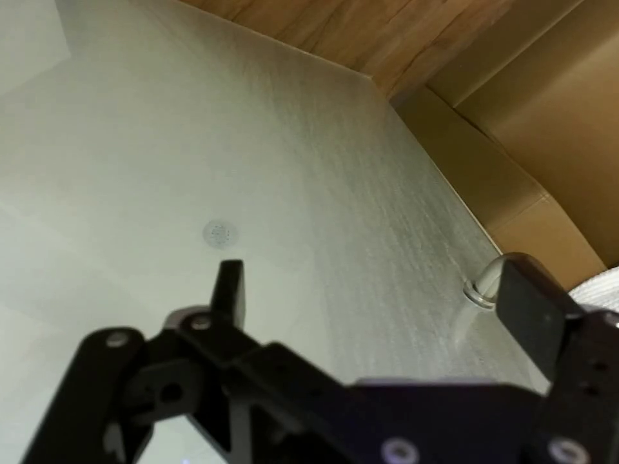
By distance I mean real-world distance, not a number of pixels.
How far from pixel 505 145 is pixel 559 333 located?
2.636ft

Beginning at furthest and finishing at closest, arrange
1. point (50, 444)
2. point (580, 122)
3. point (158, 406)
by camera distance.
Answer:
point (580, 122) → point (158, 406) → point (50, 444)

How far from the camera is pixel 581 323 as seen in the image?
126 millimetres

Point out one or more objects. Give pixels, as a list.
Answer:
- floor drain (220, 233)
- handle (489, 280)

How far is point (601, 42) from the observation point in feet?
2.68

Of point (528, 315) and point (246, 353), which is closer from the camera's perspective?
point (246, 353)

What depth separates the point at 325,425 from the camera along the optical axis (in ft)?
0.25

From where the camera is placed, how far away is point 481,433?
0.09 m

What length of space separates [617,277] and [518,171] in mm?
215

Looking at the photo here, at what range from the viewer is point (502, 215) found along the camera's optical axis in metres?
0.70

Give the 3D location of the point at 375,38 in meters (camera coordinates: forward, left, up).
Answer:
(1.146, -0.157, 0.465)

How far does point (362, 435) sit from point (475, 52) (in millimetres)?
1140

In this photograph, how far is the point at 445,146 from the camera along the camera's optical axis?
92.0cm

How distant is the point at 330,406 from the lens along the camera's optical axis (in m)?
0.08

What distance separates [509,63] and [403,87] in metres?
0.30

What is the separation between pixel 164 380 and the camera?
11.0 cm

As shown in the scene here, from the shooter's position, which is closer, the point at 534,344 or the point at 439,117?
the point at 534,344

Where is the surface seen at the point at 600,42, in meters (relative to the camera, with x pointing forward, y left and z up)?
(0.816, -0.483, 0.315)
